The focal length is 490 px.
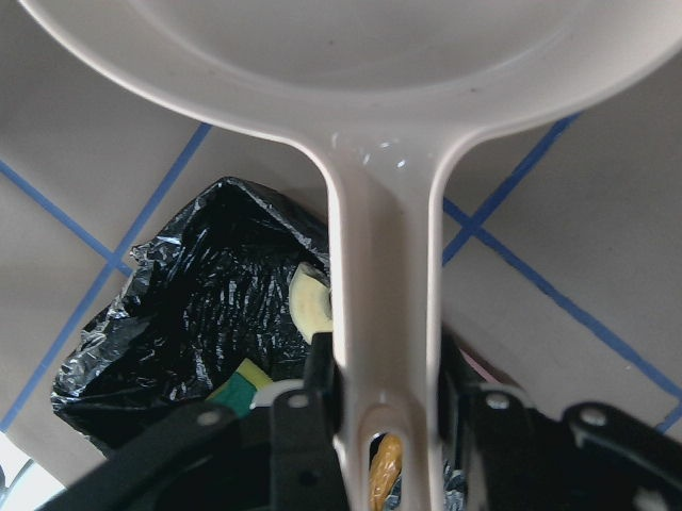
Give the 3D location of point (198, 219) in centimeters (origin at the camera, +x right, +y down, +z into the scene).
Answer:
(-11.9, -2.8, 40.1)

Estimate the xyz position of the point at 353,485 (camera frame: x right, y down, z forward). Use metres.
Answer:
(0.002, 0.065, 0.138)

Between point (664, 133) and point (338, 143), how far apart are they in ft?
1.23

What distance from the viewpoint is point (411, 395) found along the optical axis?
0.457 feet

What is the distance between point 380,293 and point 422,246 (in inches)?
0.69

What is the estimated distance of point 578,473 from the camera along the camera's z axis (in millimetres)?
102

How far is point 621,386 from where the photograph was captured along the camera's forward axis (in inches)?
16.40

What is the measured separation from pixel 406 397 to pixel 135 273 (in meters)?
0.33

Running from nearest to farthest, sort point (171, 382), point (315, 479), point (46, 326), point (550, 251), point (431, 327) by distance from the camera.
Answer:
point (315, 479) < point (431, 327) < point (550, 251) < point (171, 382) < point (46, 326)

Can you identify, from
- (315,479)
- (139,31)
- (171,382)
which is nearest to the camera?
(315,479)

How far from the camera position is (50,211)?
484mm

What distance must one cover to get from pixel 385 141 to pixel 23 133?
1.594 feet

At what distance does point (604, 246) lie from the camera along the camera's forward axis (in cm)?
41.2

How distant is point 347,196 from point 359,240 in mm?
13

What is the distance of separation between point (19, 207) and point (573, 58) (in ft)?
1.71

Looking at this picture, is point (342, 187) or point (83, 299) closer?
point (342, 187)

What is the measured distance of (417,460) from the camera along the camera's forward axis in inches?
5.36

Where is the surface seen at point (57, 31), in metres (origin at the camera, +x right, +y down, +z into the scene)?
(-0.076, -0.059, 0.129)

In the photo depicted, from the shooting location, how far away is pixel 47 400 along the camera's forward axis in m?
0.51

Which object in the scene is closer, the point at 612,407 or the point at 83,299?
the point at 612,407

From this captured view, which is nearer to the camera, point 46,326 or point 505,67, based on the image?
point 505,67

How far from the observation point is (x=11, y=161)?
0.49 metres

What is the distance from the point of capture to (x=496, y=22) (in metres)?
0.17
